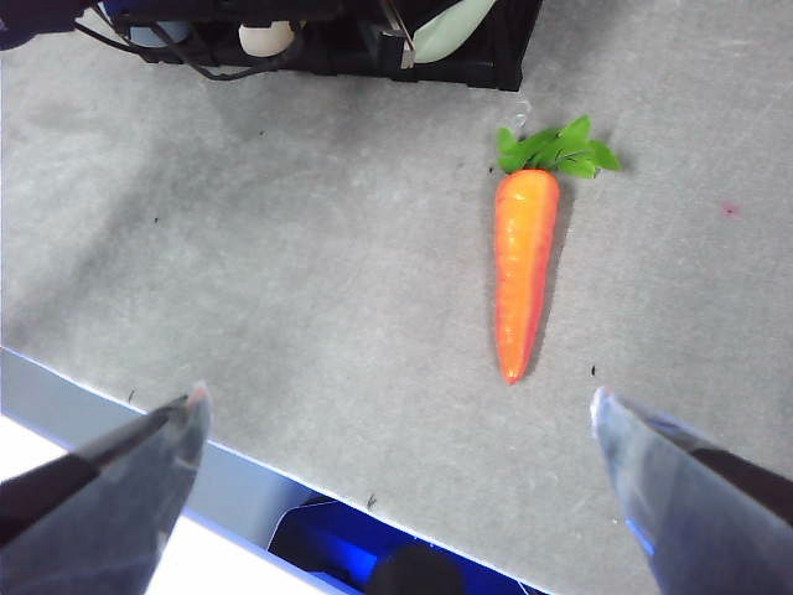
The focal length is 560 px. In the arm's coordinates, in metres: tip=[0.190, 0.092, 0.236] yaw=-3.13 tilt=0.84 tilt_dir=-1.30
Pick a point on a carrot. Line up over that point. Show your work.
Carrot: pixel (527, 195)
Where the gripper would land: (507, 494)
Error right in the image ~ 0.030 m
Error up in the image ~ 0.178 m
Image right, in the arm's axes = (cos(yaw), sin(yaw)) = (cos(-3.13), sin(-3.13)) = (-1.000, -0.012)
Image up, in the arm's axes = (-sin(yaw), cos(yaw)) = (0.012, -1.000)
Move = error right * image right + error up * image up = 0.030 * (-1.000, -0.012) + 0.178 * (0.012, -1.000) = (-0.028, -0.178) m
New position = tip + move = (0.190, 0.092) + (-0.028, -0.178) = (0.162, -0.086) m
Length of the move = sqrt((-0.028)**2 + (-0.178)**2) = 0.180 m
Lined up to begin with (within 0.02 m)? 0.180 >= 0.02, so no
